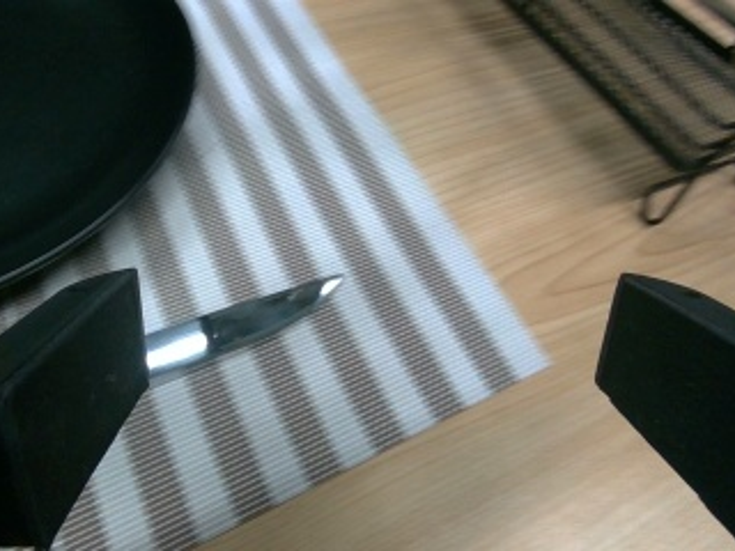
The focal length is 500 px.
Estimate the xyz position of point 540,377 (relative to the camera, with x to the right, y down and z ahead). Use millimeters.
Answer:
(60, 36, 179)

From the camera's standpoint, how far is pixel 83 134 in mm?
186

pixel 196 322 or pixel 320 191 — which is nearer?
pixel 196 322

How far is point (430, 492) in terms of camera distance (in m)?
0.153

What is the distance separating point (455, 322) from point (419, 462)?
0.169 feet

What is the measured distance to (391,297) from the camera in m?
0.184

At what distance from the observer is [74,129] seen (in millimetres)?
187

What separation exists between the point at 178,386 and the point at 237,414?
0.021m

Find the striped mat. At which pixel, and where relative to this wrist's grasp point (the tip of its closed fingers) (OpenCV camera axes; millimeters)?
(322,216), offset (-18, -31, 82)

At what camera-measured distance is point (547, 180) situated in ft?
0.744

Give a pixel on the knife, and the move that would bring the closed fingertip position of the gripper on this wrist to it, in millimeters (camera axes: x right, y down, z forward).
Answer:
(242,317), offset (-42, 7, 51)

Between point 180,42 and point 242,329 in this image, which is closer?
point 242,329

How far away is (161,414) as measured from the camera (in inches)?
5.87

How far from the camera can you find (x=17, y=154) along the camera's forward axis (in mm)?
177

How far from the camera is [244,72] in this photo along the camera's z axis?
22.9cm

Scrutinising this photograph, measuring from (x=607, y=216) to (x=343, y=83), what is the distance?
13.2 centimetres

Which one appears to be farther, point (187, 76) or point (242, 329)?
point (187, 76)

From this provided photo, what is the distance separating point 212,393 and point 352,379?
0.046 m

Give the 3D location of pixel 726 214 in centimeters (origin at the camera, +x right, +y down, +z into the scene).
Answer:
(15.9, -2.7, 23.4)
